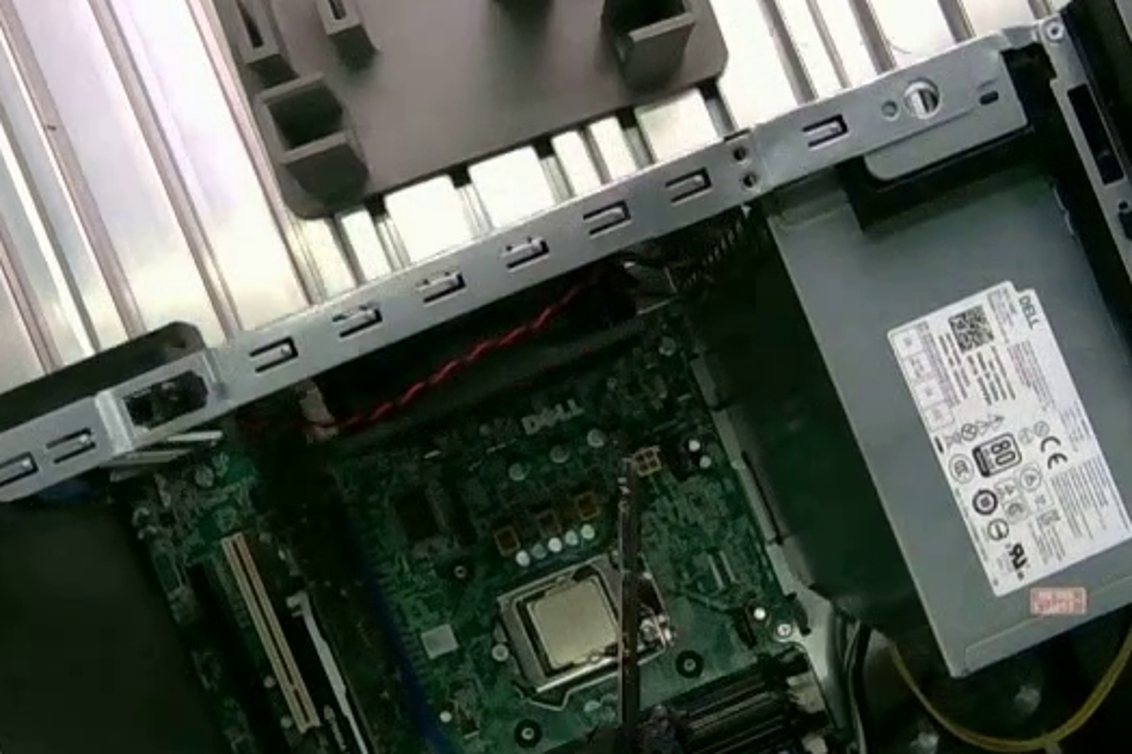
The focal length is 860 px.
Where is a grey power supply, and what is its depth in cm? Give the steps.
Pixel: (940, 389)
Edge pixels: (867, 231), (1045, 639)
Size in the image = √((1045 - 867)² + (639 - 231)²) = 445 px
Actual size ≈ 12.0 cm
Depth = focal length × actual size / size in the image = 860 × 12.0 / 445 = 23.2 cm
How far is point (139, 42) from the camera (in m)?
0.377
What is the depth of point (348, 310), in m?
0.209
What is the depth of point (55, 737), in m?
0.267
